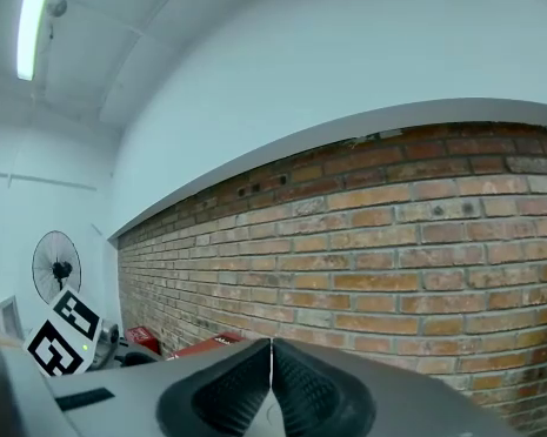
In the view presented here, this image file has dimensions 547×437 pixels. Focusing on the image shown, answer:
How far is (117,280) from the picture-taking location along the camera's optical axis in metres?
1.700

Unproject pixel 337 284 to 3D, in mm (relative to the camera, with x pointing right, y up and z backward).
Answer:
(178, -182, -453)

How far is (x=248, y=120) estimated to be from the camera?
536 millimetres

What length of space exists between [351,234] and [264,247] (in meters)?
0.291

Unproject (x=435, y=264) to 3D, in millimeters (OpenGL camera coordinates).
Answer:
(394, -99, -329)

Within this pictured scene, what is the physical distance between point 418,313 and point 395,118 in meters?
0.480

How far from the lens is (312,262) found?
1.659 ft

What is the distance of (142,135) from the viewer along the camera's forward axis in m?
1.216

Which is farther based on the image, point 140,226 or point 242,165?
point 140,226

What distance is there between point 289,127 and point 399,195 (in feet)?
1.095

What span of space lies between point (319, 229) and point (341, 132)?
0.904 feet

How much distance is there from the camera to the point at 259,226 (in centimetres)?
63.3

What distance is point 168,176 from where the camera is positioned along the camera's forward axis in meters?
0.793

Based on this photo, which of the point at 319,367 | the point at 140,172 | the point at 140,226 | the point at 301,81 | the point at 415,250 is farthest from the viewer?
the point at 140,226

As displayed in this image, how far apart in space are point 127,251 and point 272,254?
1796 mm

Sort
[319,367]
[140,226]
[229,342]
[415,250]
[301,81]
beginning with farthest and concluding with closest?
1. [140,226]
2. [229,342]
3. [301,81]
4. [415,250]
5. [319,367]

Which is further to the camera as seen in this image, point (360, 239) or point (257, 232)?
point (257, 232)

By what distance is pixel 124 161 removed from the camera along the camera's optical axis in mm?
1508

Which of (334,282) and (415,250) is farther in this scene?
(334,282)

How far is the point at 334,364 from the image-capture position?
0.206 feet

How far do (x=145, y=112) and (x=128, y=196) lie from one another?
82.2 centimetres

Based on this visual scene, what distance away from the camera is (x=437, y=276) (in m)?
0.321

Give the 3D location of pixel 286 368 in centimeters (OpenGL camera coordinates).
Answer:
(0.7, -8.1, -7.6)
